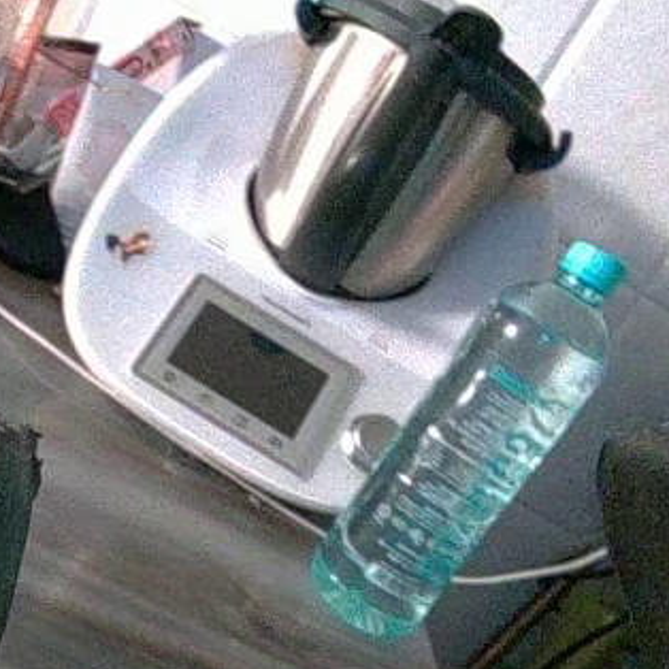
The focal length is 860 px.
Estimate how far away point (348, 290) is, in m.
0.56
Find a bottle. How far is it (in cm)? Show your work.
Pixel: (529, 365)
Endpoints: (346, 622), (608, 253)
Apparent size = √((608 − 346)² + (622 − 253)²) = 453 px
Real size ≈ 22.3 cm
Distance = focal length × real size / apparent size = 860 × 22.3 / 453 = 42.3 cm
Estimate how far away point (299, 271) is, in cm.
54.9
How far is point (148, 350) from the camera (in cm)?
51.2
